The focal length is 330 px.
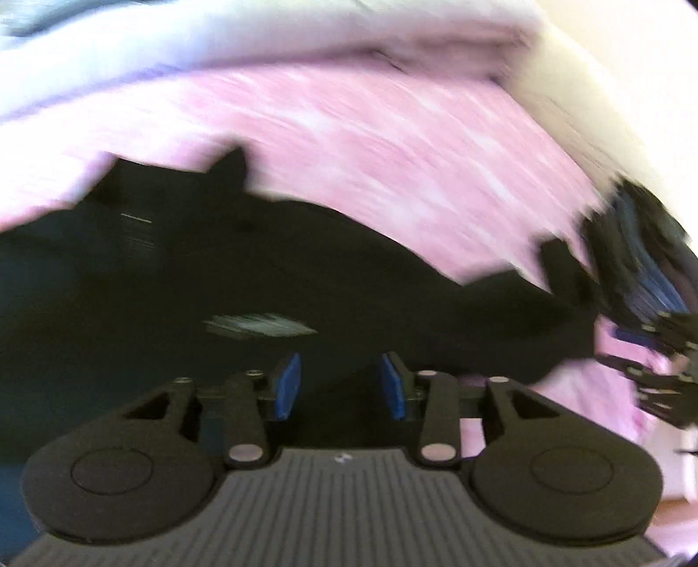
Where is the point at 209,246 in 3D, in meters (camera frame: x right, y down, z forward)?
(-0.114, -0.030, 0.253)

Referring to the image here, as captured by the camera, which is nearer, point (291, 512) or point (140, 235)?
point (291, 512)

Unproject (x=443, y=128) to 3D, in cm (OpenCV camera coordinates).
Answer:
(16.0, -26.4, 50.4)

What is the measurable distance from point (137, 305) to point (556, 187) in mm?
701

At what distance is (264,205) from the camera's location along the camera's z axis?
28.9 cm

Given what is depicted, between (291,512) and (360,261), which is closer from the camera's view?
(291,512)

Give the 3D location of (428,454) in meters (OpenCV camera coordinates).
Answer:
(0.017, 0.036, 0.061)

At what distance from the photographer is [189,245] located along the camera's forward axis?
0.811 ft

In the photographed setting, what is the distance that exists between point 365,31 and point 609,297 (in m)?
0.60

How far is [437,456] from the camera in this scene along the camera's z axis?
0.06 meters

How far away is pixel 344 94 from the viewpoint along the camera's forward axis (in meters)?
0.45

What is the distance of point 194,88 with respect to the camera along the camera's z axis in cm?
33.7

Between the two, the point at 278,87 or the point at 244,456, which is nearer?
the point at 244,456

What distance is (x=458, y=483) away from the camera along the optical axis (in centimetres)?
5.2

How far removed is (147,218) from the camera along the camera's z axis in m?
0.24

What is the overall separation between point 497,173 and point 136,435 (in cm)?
57.5

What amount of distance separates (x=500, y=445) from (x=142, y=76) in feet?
1.67

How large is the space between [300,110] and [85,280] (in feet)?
1.08

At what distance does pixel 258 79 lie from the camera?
385mm

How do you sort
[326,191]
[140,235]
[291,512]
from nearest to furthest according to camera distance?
[291,512] < [140,235] < [326,191]

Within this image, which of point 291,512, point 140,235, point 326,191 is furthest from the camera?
point 326,191

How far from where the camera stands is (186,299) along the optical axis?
22.6 centimetres

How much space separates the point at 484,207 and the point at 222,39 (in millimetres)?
441
